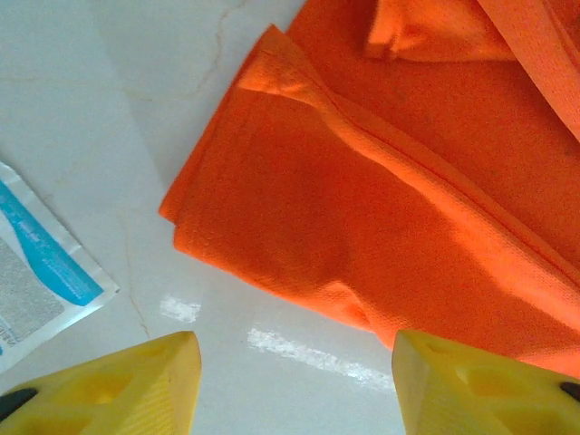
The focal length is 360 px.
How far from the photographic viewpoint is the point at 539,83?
143 mm

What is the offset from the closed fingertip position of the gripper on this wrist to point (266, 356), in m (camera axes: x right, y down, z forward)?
(-0.014, 0.041, 0.099)

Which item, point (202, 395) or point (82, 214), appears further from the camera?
point (202, 395)

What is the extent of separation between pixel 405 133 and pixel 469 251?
6.7 centimetres

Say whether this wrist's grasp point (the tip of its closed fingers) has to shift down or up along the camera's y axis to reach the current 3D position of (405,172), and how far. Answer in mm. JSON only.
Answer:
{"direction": "up", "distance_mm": 53}

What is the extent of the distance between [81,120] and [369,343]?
17.9 centimetres

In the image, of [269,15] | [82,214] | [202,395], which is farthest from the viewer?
[202,395]

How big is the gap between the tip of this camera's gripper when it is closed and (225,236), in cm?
7.1

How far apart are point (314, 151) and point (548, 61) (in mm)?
97

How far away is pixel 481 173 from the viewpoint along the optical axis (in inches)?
6.50

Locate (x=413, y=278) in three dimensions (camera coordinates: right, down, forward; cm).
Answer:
(5.8, 2.9, 16.7)

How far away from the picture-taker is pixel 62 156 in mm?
162

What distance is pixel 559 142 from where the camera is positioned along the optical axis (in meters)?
0.161

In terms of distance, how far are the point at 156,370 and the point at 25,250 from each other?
141 mm

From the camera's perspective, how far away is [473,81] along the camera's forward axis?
15.5 cm

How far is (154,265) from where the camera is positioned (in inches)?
6.99

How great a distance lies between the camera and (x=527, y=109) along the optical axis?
15.8 cm

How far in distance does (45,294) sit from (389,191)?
0.174 metres

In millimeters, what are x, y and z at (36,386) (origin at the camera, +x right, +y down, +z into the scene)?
(-47, 31, 65)

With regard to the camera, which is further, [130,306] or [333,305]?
[130,306]

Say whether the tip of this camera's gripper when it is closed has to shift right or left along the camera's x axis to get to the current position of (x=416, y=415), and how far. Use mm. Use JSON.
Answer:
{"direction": "right", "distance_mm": 26}

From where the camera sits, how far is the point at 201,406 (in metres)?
0.201

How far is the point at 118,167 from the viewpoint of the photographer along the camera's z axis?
16.4cm

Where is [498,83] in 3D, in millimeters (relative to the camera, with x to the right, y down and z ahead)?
(92, -59, 155)

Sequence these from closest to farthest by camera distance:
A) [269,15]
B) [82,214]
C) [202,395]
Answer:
[269,15] < [82,214] < [202,395]

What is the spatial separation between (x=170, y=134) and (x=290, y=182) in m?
0.059

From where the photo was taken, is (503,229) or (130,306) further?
(130,306)
